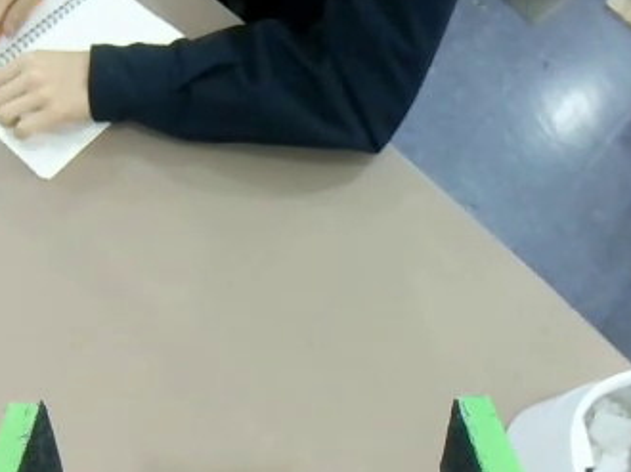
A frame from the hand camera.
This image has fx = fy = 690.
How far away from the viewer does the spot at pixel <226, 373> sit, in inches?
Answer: Roughly 23.0 in.
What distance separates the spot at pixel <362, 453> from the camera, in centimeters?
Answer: I'd say 57.5 cm.
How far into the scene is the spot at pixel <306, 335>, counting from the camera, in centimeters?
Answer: 60.6 cm, roughly.
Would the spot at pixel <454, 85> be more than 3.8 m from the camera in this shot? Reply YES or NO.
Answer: NO.
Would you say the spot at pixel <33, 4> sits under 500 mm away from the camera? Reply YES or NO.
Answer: NO.
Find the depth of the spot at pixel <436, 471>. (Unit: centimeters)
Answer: About 57.8 cm.
